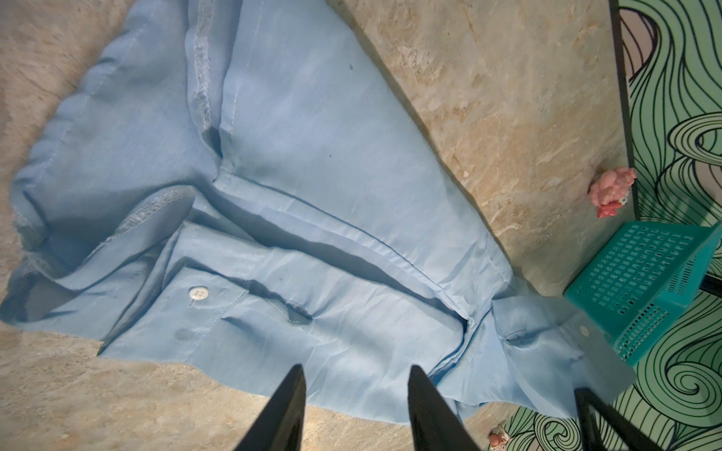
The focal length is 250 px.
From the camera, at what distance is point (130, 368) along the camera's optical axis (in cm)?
19.5

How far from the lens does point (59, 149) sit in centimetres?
13.2

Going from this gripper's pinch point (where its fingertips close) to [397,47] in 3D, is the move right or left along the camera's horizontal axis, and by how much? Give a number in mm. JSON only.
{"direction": "right", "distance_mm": 31}

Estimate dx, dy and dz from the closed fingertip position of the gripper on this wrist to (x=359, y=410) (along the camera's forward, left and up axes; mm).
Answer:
(221, -6, -159)

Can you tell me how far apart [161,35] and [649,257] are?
702 mm

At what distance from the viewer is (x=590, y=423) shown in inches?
10.72

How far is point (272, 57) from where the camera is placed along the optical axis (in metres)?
0.15

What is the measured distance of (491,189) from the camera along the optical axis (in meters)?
0.29

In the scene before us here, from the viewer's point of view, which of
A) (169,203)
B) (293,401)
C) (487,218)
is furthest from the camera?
(487,218)

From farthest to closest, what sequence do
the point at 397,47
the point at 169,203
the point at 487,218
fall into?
the point at 487,218, the point at 397,47, the point at 169,203

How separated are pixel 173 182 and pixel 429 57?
20.3 cm

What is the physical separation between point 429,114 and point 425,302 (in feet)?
0.66

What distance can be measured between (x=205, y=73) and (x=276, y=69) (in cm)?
3.9

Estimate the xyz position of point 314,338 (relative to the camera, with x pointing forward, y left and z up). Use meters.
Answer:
(0.248, 0.040, -0.098)

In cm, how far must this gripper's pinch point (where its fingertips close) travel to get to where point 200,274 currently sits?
12.7

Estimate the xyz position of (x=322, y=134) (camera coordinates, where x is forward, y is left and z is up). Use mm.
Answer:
(185, 24, 66)

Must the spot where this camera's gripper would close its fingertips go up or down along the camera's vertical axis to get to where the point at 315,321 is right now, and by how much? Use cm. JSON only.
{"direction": "down", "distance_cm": 2.9}

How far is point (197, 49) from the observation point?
136 mm

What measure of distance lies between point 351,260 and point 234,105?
0.478 feet

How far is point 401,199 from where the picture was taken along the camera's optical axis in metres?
0.23

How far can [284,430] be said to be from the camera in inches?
2.66

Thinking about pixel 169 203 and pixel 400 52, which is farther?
pixel 400 52

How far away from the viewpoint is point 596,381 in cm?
28.0

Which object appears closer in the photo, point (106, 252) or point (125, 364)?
point (106, 252)

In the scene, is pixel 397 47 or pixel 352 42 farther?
pixel 397 47

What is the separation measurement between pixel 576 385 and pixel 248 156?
40.2 centimetres

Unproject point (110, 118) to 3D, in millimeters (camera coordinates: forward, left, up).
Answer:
(135, 131, 56)
